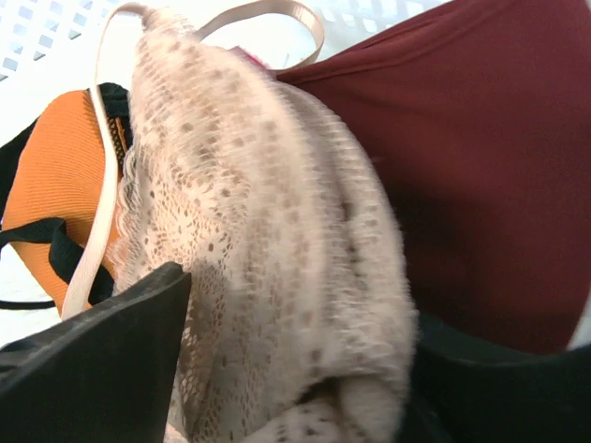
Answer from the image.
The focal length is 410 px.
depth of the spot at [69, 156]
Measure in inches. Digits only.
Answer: 7.6
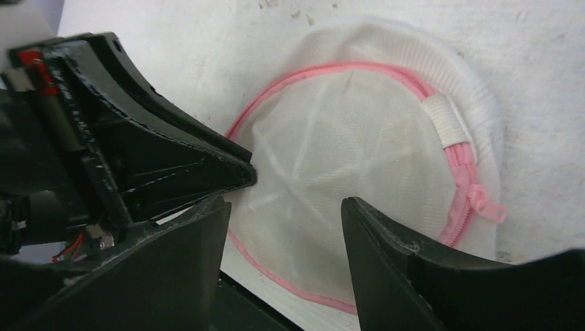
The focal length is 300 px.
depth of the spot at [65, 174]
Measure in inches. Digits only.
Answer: 5.8
